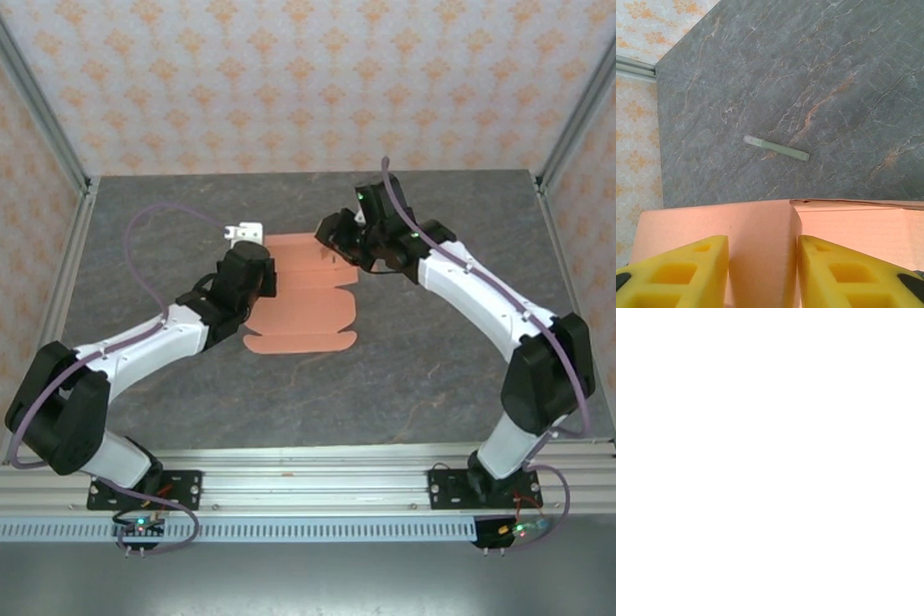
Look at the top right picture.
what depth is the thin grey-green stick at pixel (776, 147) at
I'd estimate 35.9 centimeters.
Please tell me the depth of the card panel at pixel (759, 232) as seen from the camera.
The depth is 9.1 centimeters.
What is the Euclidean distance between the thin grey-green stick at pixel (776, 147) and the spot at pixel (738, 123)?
Around 10.3 centimeters.
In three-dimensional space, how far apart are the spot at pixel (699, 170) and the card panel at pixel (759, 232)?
About 43.8 centimeters, straight-line.
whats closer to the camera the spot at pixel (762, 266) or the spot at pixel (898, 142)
The nearer one is the spot at pixel (762, 266).
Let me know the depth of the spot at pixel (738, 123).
The depth is 42.8 centimeters.
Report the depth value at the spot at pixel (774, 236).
Around 8.6 centimeters.
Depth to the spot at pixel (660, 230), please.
I'd estimate 15.3 centimeters.
